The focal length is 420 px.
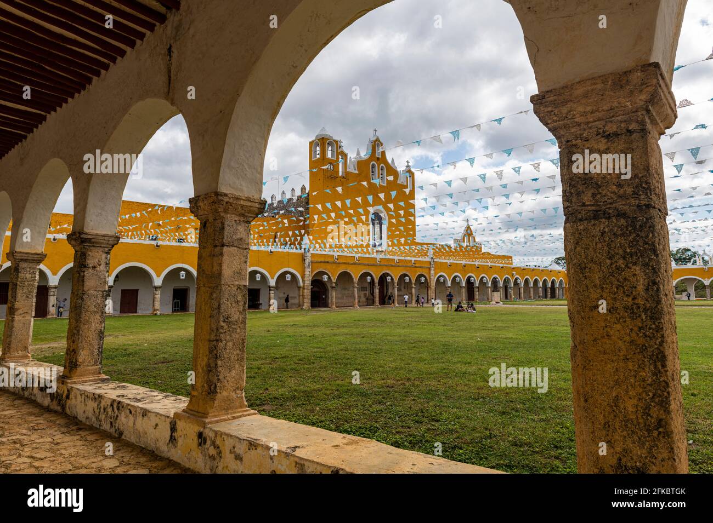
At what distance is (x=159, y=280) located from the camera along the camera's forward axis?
59.9ft

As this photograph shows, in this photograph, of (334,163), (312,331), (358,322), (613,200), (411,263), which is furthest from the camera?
(411,263)

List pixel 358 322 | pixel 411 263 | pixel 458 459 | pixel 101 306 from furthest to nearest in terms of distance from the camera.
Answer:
pixel 411 263 > pixel 358 322 > pixel 101 306 > pixel 458 459

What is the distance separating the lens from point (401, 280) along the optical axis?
29.6m

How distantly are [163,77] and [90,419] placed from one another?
300 cm

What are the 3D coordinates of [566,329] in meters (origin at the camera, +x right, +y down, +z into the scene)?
(5.11, 1.67, 10.18)

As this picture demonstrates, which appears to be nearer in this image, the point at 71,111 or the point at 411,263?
the point at 71,111

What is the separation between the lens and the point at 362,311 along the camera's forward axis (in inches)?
788

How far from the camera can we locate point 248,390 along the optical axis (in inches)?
183

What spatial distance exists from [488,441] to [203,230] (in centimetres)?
251

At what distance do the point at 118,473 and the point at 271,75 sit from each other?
2.76m

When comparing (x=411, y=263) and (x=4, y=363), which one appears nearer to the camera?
(x=4, y=363)

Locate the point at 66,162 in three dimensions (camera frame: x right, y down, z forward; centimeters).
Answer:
(-331, -113, 477)

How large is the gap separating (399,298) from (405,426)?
26.1 meters

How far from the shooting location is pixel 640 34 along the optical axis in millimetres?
1396

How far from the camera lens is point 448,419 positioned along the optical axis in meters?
3.50

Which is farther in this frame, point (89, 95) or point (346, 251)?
point (346, 251)

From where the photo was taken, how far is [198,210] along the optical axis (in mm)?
2941

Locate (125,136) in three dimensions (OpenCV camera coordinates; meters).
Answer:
(-2.26, -1.22, 4.09)

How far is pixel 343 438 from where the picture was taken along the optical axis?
2318 mm

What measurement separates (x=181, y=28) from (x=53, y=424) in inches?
141

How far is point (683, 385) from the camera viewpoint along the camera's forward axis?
440cm

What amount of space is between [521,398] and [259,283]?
1995 cm
